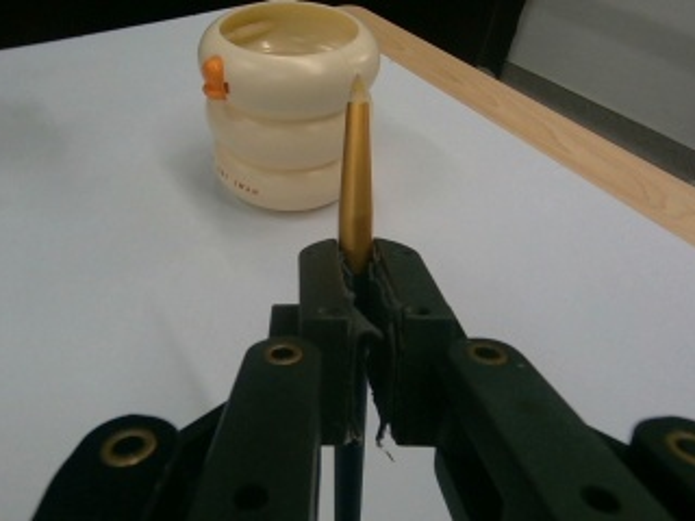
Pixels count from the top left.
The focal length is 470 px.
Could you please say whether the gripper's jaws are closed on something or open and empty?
The jaws are closed, holding a slim gold-and-dark stick-like object.
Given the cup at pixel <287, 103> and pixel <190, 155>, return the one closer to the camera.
cup at pixel <287, 103>
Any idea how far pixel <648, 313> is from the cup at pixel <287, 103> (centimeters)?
22.4
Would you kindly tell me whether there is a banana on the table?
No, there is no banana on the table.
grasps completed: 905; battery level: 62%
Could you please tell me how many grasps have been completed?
905 grasps
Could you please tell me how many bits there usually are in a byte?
Eight bits
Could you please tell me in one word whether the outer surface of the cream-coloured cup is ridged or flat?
Ridged
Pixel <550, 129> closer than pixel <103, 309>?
no
